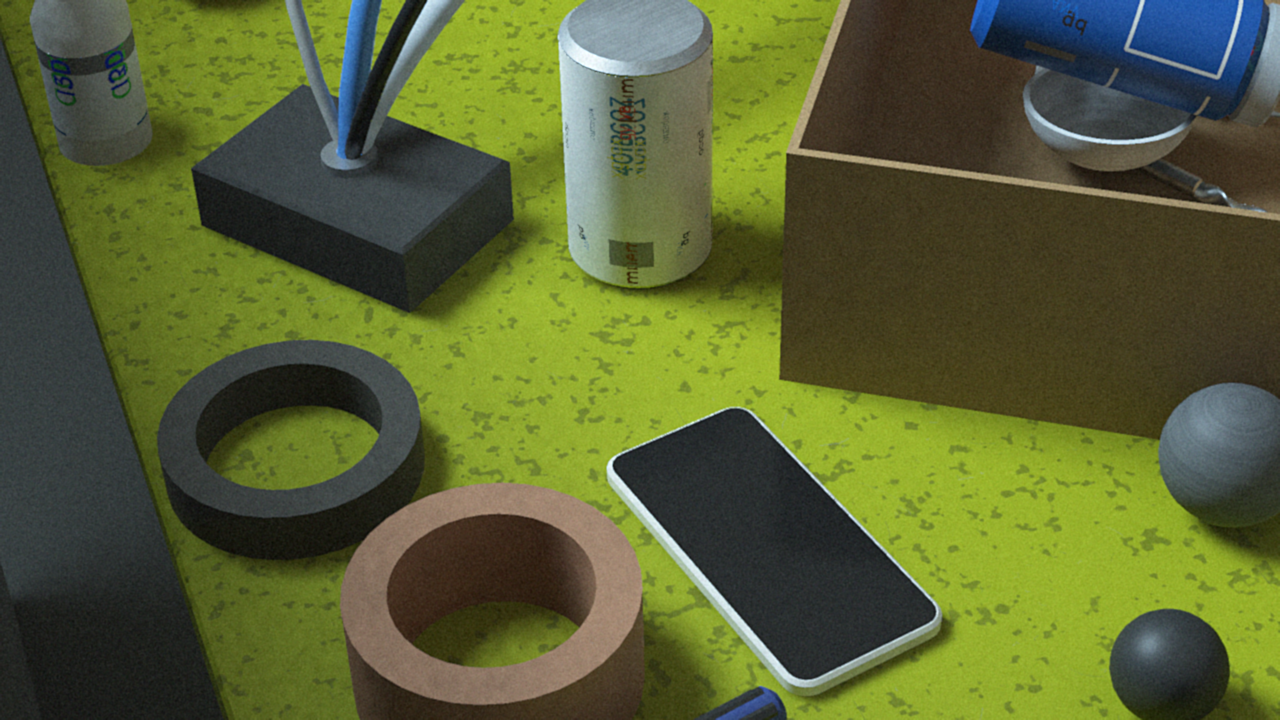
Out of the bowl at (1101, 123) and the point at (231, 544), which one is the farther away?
the bowl at (1101, 123)

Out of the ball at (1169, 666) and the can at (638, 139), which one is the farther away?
the can

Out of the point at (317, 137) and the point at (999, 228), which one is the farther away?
the point at (317, 137)

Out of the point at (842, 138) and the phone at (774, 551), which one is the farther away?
the point at (842, 138)

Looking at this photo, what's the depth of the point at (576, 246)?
101.4cm

